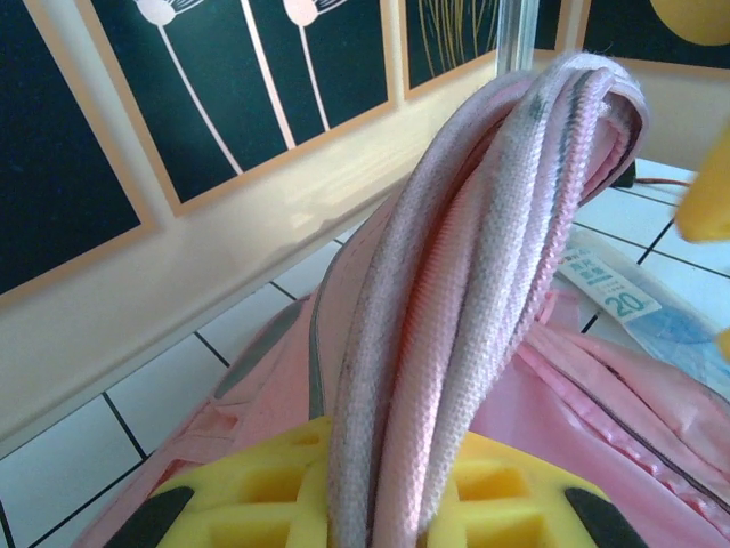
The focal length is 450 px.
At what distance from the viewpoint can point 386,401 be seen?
0.062 m

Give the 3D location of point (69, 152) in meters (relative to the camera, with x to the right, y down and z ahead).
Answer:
(-0.243, -0.102, 0.369)

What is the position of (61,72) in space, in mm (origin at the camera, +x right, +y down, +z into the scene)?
(-233, -158, 345)

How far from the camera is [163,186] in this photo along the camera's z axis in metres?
0.434

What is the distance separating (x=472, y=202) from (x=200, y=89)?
1.419 ft

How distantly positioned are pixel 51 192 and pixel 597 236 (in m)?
0.547

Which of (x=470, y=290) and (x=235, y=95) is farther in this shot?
(x=235, y=95)

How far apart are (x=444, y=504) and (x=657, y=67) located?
74.9 cm

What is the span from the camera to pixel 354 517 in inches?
2.29

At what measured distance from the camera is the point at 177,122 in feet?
1.379

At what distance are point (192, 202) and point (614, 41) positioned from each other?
0.618 meters

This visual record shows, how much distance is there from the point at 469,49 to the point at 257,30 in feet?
1.208

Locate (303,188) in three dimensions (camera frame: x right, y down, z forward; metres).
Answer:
(-0.072, -0.107, 0.555)

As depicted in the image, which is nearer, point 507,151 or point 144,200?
point 507,151

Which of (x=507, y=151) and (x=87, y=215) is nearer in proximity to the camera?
(x=507, y=151)

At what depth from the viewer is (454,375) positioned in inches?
2.29

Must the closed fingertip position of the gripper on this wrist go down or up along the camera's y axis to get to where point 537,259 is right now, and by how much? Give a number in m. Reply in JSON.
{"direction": "up", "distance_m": 0.036}

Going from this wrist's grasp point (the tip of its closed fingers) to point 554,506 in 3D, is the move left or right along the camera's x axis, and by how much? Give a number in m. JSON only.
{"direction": "right", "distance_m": 0.024}

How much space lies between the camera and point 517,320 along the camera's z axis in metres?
0.061

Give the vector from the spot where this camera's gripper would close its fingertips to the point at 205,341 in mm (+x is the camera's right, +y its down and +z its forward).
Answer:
(-163, 33, 369)

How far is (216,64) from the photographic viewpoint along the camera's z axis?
0.425 m

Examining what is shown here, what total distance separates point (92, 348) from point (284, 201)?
256 millimetres

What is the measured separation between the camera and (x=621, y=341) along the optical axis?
40.3cm

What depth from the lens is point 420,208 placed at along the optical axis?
67 mm

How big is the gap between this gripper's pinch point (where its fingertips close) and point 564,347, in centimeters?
30.0
